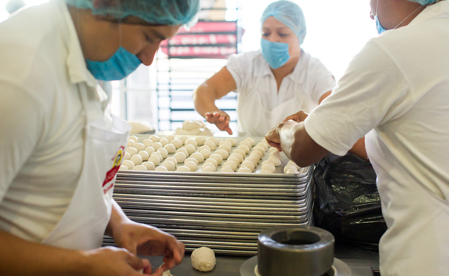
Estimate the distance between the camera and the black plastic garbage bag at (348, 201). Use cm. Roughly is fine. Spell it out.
one hundred forty-nine centimetres
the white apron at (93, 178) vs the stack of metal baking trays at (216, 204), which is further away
the stack of metal baking trays
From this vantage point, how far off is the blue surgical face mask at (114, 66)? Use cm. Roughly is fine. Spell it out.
ninety-nine centimetres
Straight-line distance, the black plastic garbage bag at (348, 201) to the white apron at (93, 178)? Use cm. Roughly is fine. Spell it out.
eighty centimetres
